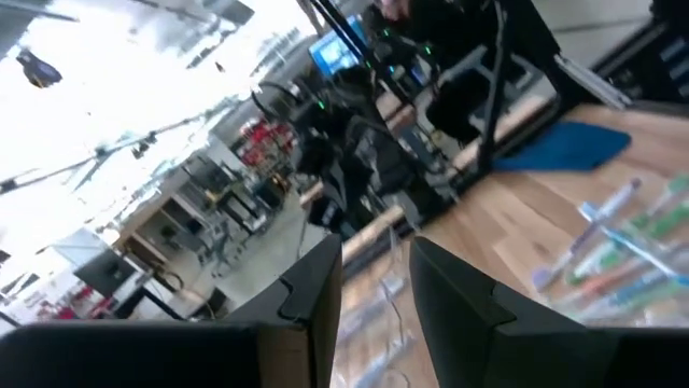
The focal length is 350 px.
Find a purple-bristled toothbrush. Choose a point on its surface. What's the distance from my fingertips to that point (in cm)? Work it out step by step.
Where the fingertips would meet: pixel (379, 258), depth ≈ 11.0 cm
Purple-bristled toothbrush: pixel (544, 276), depth ≈ 45.6 cm
Ahead = object depth − fingertip depth = 45.6 − 11.0 = 34.6 cm
Right of the fingertips ≈ 25.0 cm
Down from the fingertips ≈ 8.6 cm
Total distance = √(ahead² + right² + down²) = √(34.6² + 25.0² + 8.6²) = 43.5 cm
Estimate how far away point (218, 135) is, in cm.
558.4
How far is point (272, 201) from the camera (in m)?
5.928
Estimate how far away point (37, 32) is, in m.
3.500
